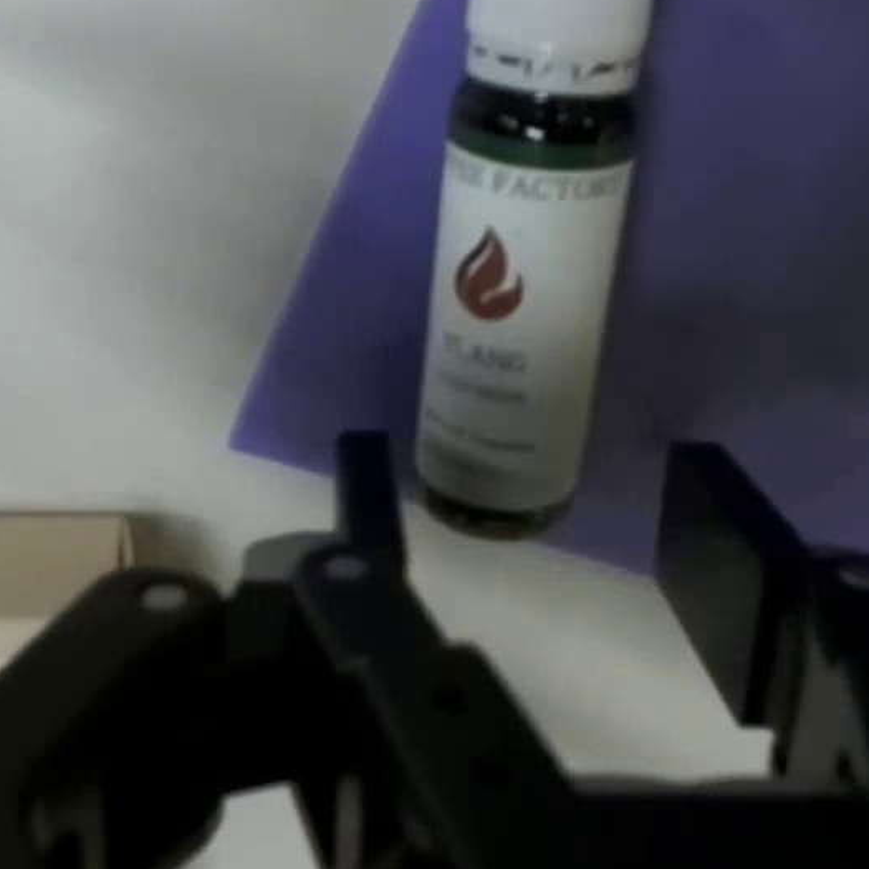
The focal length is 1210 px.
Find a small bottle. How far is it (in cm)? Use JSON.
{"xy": [563, 2], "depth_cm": 14.6}
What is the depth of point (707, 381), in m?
0.191
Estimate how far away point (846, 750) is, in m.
0.100
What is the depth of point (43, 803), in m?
0.091
